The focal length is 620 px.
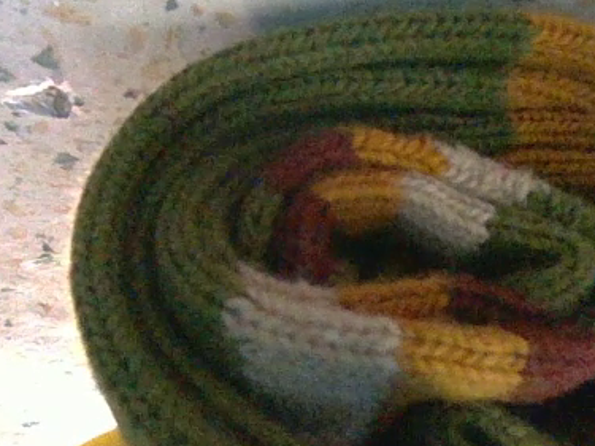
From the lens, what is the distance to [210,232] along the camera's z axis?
0.06 meters

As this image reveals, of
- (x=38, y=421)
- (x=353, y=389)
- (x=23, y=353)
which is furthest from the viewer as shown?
(x=38, y=421)

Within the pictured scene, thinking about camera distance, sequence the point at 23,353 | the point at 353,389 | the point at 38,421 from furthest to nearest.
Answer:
the point at 38,421, the point at 23,353, the point at 353,389

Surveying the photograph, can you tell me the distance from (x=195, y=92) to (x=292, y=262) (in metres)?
0.02

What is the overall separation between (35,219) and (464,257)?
2.26 inches

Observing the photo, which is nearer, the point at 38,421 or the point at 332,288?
the point at 332,288

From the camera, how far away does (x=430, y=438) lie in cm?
6.0

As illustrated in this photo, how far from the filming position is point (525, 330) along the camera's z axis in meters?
0.06

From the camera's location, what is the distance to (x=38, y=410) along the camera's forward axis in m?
0.13

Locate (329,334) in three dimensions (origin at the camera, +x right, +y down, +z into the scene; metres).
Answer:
(0.003, 0.010, 0.057)

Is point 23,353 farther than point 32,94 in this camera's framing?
Yes

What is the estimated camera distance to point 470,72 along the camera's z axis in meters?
0.07

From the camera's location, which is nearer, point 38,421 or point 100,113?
point 100,113

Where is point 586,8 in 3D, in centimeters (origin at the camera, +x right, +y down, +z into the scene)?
(3.2, -2.4, 6.7)

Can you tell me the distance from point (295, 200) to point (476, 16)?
1.08 inches

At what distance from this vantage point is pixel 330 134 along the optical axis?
0.217 feet

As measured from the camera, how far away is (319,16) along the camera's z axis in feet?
0.21

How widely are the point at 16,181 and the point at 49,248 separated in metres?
0.01

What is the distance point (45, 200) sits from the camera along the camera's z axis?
8.3cm

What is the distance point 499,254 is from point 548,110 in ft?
0.06

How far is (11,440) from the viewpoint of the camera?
0.14 m

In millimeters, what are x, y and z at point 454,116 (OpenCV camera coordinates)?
(18, -12, 70)
